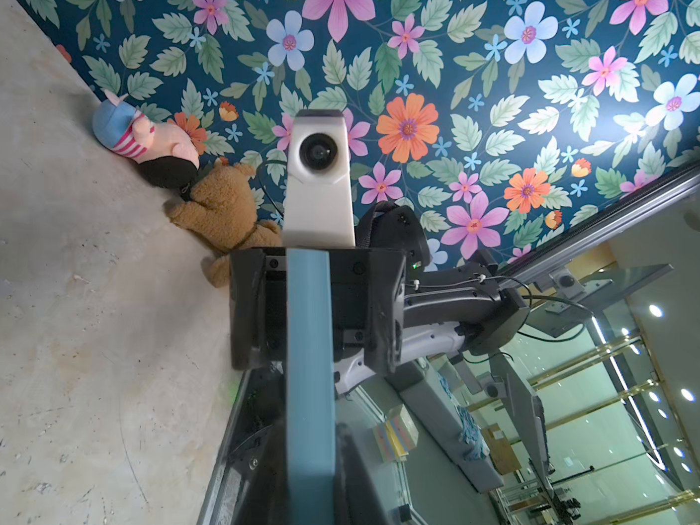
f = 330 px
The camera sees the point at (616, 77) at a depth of 65.9 cm.
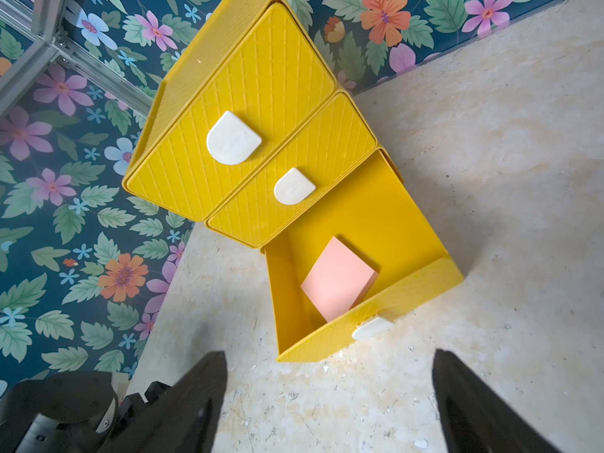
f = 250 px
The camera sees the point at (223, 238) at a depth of 55.6 cm.
